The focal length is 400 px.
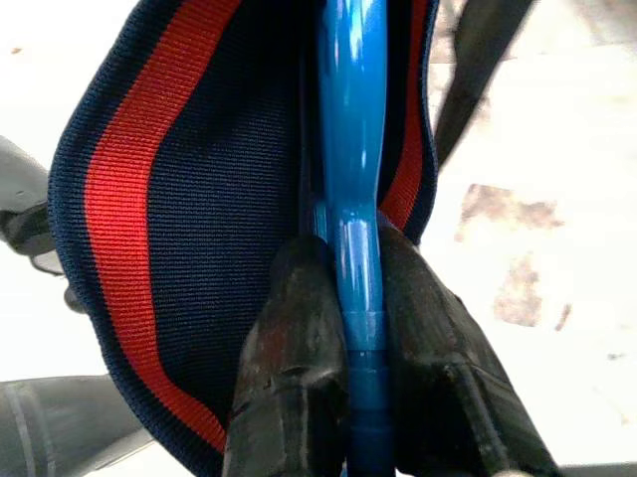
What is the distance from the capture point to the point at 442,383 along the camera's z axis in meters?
0.055

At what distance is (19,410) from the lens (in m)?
0.260

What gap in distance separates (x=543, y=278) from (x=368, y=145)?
907 millimetres

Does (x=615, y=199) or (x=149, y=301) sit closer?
(x=149, y=301)

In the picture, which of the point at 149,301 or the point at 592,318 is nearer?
the point at 149,301

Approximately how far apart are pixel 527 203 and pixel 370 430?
37.11 inches

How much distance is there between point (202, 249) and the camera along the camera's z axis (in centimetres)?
9.6

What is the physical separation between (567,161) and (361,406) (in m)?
1.035

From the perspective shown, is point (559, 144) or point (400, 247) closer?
point (400, 247)

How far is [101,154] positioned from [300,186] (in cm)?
4.7

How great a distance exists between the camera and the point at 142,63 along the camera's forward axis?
7.8 cm

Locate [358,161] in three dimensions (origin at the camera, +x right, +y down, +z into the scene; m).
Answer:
(0.007, -0.013, 0.071)

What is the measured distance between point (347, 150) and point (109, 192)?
5.1 cm

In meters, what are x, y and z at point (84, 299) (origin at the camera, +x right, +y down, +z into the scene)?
(-0.048, 0.013, 0.082)

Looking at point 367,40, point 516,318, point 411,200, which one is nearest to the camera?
point 367,40

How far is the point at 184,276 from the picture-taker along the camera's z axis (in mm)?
93

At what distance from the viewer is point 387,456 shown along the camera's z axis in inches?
2.46

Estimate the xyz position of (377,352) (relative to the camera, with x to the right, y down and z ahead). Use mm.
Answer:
(9, 19, 65)

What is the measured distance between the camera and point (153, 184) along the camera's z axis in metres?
0.090

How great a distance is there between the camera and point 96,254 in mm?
84

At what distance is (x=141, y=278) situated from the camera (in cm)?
8.9

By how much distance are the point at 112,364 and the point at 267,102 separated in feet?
0.228

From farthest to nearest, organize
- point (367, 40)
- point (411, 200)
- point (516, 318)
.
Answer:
point (516, 318), point (411, 200), point (367, 40)
